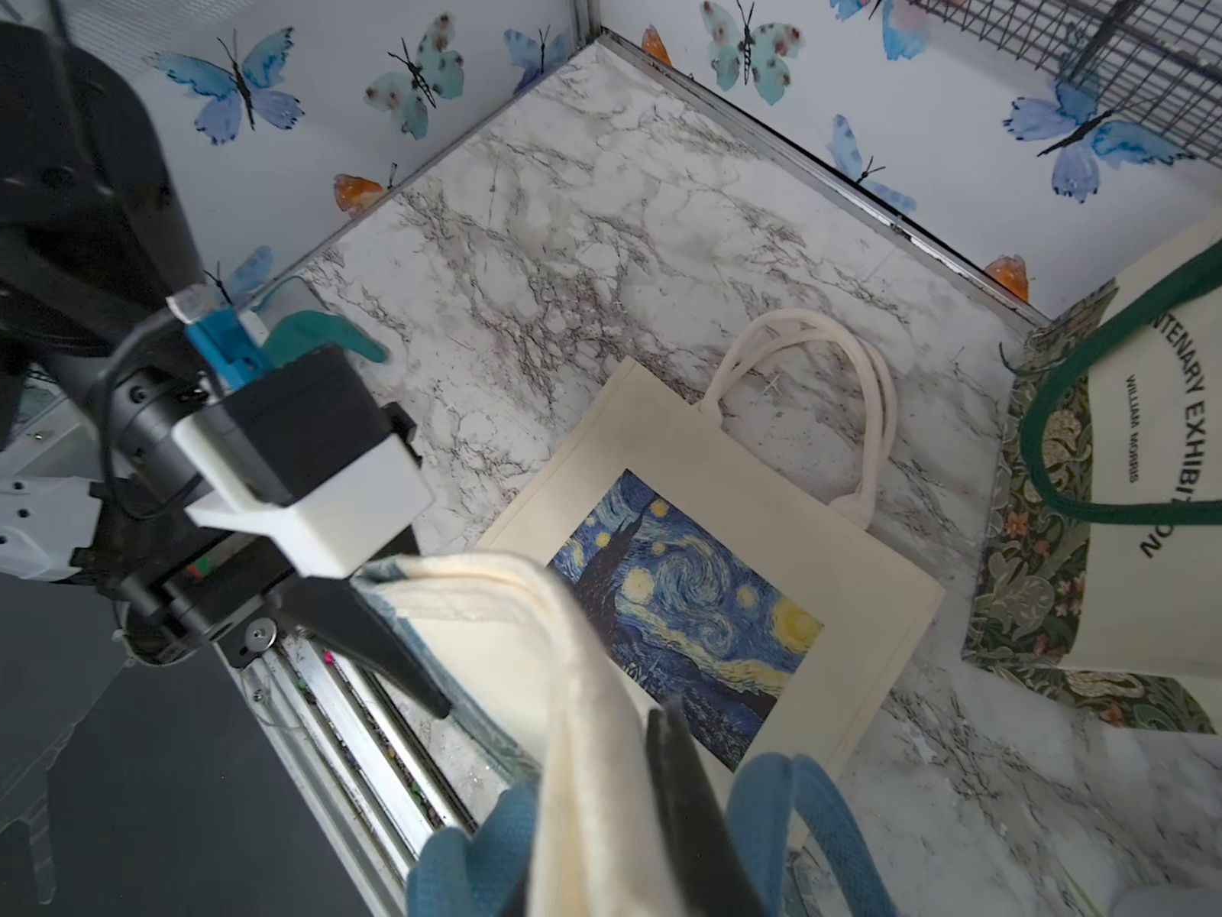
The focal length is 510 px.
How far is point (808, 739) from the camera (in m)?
0.438
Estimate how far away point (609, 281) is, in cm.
60.5
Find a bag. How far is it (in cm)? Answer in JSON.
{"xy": [1158, 600], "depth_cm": 32.5}
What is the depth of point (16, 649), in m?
0.504
